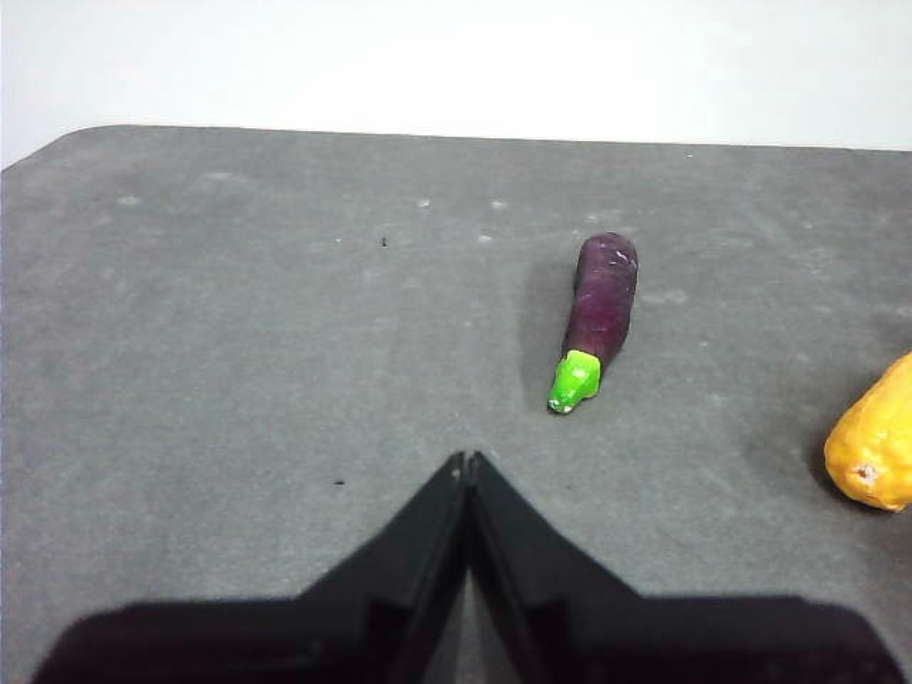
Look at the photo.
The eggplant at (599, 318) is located 23.0 cm from the end effector's fingertips.
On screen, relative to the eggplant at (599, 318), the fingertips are lower.
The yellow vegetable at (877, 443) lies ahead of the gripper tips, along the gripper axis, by 12.1 cm.
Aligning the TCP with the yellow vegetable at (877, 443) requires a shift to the right.
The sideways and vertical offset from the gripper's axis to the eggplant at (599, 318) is 7.1 cm right and 3.8 cm down.
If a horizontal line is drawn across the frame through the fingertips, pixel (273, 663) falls below it.
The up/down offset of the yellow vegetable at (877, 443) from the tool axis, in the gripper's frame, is 6.1 cm down.
